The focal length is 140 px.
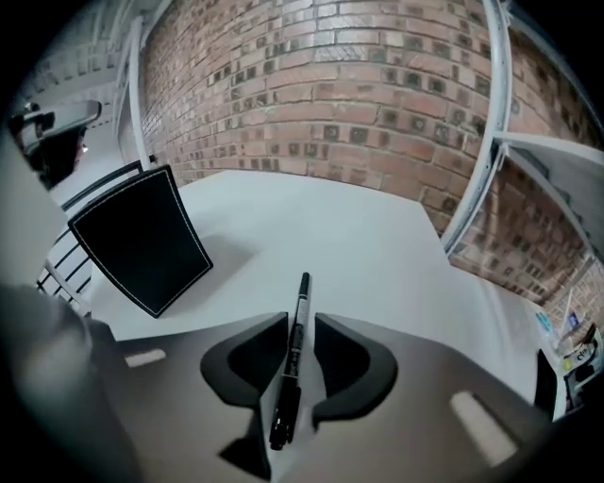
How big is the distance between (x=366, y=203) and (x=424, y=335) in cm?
28.8

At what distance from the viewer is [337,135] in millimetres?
358

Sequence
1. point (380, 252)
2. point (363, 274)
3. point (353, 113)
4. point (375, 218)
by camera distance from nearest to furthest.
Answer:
point (363, 274)
point (380, 252)
point (375, 218)
point (353, 113)

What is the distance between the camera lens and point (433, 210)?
345mm

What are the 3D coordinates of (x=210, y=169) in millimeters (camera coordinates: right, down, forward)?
(-527, -411, 678)

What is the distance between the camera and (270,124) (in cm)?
41.5

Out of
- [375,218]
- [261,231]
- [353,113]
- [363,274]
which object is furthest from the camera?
[353,113]

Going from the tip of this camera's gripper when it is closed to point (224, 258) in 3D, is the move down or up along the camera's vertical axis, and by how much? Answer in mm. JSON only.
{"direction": "up", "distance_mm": 30}

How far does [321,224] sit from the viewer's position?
0.808 feet

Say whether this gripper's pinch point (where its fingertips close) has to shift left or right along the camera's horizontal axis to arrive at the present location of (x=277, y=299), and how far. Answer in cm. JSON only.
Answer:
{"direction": "left", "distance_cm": 1.9}

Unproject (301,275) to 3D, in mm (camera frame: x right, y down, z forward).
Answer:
(-2, 40, 163)

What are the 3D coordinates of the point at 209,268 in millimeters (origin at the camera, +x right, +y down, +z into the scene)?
(-122, 35, 163)

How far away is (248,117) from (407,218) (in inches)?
24.84

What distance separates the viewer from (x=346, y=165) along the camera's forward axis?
1.312 ft

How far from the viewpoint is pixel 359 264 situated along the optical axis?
0.578 feet

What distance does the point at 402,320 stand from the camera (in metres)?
0.12

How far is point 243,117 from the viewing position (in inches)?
17.02

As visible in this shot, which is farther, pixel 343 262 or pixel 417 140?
pixel 417 140

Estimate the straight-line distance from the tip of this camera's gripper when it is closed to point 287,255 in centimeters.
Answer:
9.0

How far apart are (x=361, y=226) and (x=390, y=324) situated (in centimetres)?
16.6

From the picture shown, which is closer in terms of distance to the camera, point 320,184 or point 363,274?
point 363,274

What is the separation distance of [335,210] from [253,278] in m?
0.20

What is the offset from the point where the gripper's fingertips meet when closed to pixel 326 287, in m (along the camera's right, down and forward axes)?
(0.032, -0.003, 0.045)

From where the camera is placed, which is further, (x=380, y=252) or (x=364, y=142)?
(x=364, y=142)

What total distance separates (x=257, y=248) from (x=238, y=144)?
22.71 inches

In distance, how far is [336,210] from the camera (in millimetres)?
283

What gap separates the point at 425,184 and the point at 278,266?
0.45m
